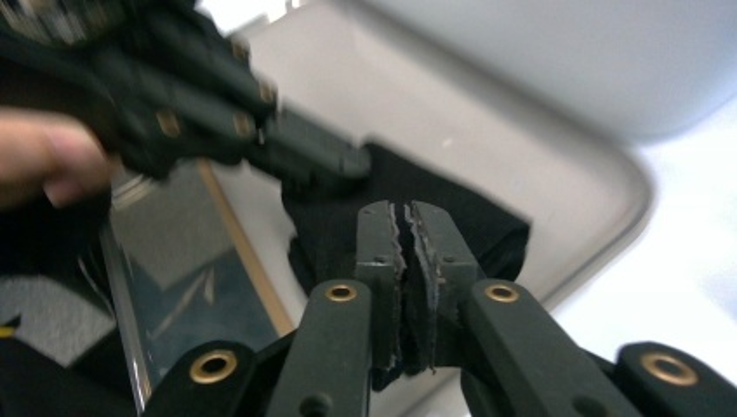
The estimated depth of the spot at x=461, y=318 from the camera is 7.0 centimetres.
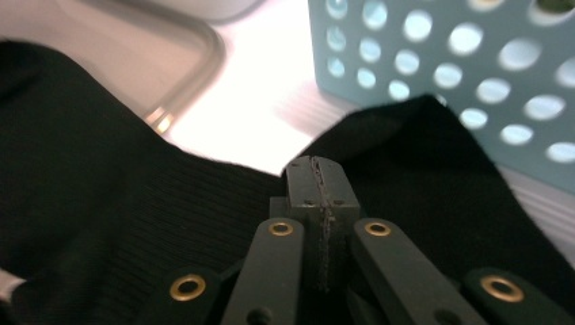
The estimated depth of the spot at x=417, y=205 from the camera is 9.4 centimetres.
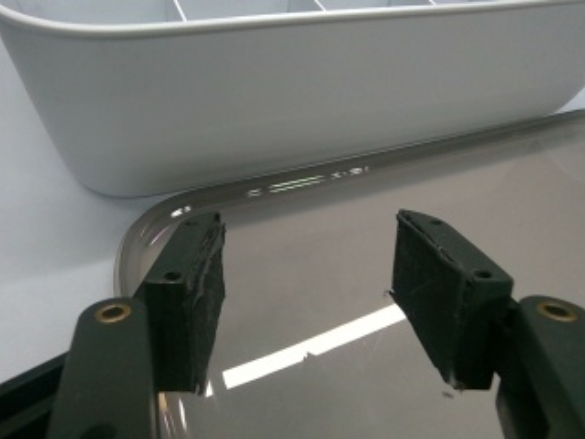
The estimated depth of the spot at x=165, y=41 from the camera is 10.8 centimetres.
